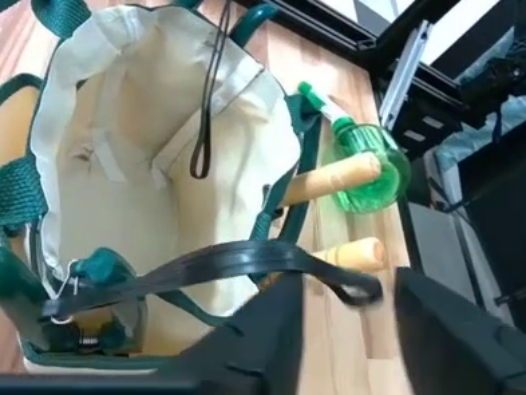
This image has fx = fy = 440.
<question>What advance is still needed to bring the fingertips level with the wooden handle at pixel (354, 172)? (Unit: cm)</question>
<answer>About 14.6 centimetres, forward only.</answer>
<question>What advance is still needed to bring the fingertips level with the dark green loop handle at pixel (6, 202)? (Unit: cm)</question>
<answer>About 6.0 centimetres, forward only.</answer>
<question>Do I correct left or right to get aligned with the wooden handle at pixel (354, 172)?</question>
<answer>That's right.</answer>
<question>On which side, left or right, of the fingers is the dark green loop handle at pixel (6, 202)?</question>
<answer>Left.</answer>
